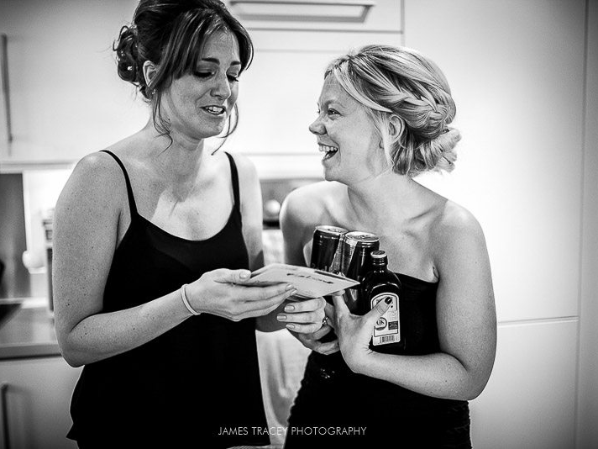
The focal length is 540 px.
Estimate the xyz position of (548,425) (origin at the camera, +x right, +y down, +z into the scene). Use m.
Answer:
(0.95, 0.76, 2.05)

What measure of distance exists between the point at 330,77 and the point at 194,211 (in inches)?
15.2

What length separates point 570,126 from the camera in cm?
195

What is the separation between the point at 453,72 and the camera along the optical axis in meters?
1.90

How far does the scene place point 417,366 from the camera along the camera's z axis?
102 centimetres

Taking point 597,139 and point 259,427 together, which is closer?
point 259,427

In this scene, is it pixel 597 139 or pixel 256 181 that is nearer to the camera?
pixel 256 181

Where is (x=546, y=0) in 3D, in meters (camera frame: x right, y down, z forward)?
(0.86, -0.78, 1.89)

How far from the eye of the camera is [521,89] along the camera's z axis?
192 cm

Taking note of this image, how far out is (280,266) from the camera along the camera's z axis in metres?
0.79

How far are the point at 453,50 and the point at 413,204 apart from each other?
39.5 inches

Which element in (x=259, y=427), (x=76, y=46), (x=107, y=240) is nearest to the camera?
(x=107, y=240)

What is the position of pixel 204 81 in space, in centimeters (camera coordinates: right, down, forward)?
(-18, -27, 101)

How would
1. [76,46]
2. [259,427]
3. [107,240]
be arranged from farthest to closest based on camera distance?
[76,46] → [259,427] → [107,240]

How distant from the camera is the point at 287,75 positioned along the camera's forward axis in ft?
6.37

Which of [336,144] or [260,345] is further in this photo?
[260,345]

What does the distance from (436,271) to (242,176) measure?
46 centimetres

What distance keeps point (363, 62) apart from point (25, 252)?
65.4 inches

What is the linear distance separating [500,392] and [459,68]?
3.91 feet

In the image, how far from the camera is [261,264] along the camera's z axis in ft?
4.04

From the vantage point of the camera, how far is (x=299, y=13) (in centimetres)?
188

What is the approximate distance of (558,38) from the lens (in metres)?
1.91

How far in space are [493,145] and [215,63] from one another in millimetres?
1252
